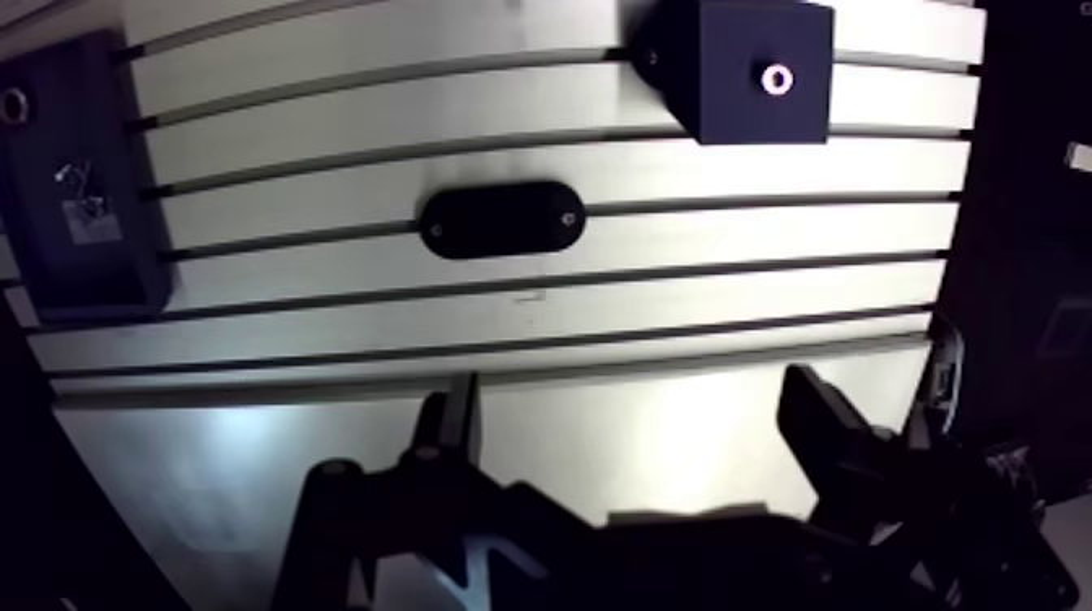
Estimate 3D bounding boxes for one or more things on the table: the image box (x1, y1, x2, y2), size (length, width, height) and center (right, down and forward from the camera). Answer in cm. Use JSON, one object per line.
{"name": "black oval plate", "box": [418, 182, 587, 260], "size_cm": [10.2, 4.1, 1.6], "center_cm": [-2.7, -5.4, 38.6]}

